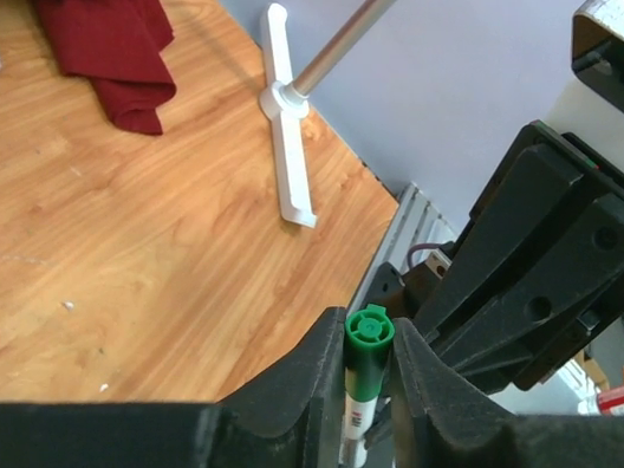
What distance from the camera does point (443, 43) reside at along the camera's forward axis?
0.686 m

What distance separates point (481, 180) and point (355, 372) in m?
0.697

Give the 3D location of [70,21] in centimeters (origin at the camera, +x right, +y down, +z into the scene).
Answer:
(-20.4, -18.1, 46.7)

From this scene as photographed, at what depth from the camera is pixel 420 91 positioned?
73.3cm

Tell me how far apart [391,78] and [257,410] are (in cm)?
71.8

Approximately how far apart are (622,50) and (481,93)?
59.9 centimetres

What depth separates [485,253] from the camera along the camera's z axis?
18.1cm

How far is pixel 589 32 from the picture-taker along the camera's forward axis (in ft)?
0.477

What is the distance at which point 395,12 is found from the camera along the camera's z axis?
0.689m

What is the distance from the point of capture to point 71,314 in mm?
373

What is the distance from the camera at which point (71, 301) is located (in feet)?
1.242

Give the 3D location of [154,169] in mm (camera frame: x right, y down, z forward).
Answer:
(-142, -58, 487)

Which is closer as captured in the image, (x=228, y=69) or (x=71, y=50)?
(x=71, y=50)

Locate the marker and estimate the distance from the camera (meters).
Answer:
[370,361], 0.126 meters

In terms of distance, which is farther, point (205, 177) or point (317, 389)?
point (205, 177)

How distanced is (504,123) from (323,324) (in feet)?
2.197

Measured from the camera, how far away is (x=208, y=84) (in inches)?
23.60

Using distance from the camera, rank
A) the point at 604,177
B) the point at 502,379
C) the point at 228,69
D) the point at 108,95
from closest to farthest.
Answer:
the point at 604,177
the point at 502,379
the point at 108,95
the point at 228,69
